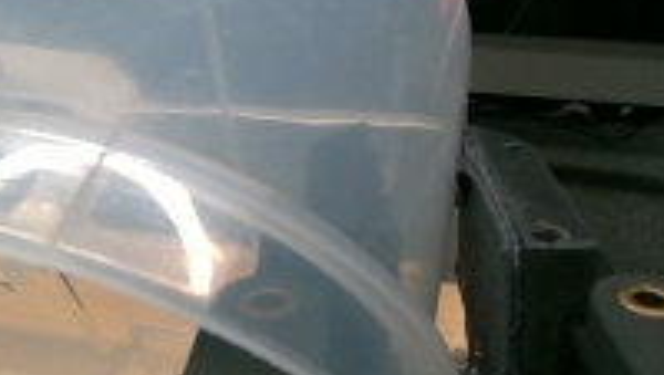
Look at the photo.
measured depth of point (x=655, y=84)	1.61 m
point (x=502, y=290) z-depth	0.08 m
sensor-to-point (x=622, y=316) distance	0.07 m
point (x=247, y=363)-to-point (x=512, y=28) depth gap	1.81 m
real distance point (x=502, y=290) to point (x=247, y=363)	0.03 m
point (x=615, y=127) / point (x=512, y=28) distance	0.44 m
